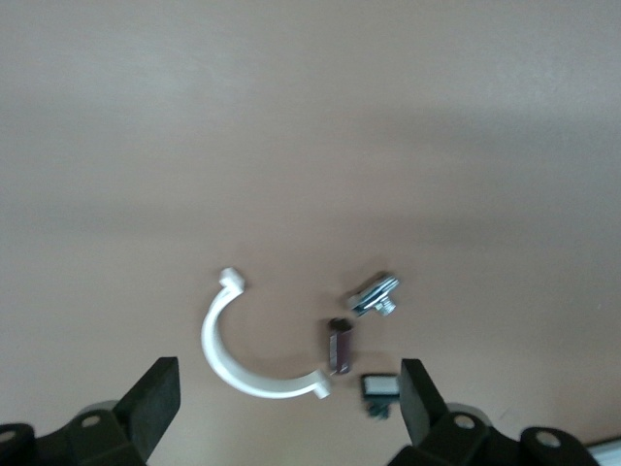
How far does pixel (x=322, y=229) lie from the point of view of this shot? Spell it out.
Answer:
four hundred eleven millimetres
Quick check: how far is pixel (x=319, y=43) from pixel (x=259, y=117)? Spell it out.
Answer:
eighty-nine millimetres
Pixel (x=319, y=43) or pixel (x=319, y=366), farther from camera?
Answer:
pixel (x=319, y=366)
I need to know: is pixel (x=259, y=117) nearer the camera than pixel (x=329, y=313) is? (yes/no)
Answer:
yes
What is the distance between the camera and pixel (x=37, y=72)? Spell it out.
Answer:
three hundred fifty-nine millimetres
